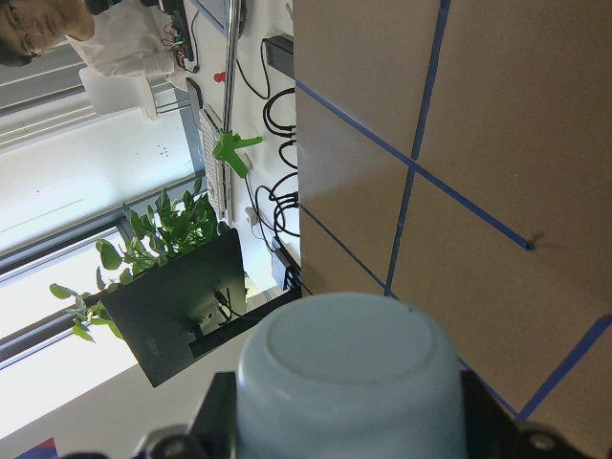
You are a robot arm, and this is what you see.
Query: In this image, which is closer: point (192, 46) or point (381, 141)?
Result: point (381, 141)
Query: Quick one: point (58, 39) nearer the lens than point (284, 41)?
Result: no
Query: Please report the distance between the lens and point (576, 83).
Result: 32.0 cm
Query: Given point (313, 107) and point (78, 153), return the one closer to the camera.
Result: point (313, 107)
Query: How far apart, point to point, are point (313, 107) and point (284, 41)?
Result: 18.2 cm
